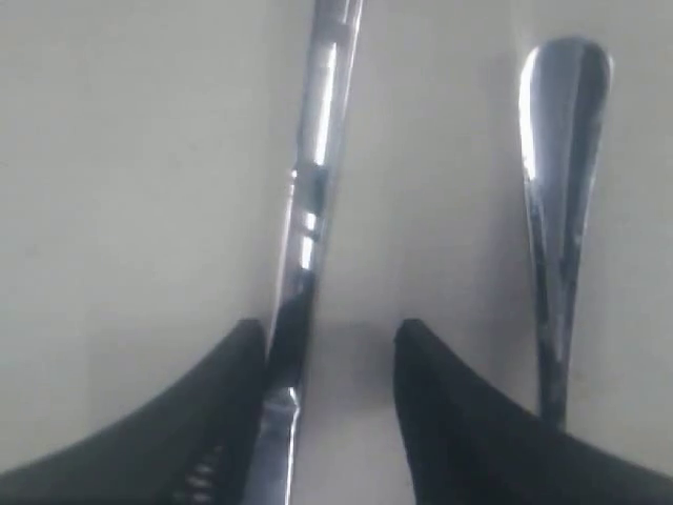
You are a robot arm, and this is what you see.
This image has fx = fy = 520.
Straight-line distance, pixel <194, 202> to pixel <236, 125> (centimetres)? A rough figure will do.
2 cm
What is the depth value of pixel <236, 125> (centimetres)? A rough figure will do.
13 cm
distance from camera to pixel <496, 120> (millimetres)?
119 mm
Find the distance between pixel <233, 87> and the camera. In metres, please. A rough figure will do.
0.13 m
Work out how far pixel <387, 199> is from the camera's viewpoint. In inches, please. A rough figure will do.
5 in
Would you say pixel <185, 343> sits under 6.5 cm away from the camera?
No
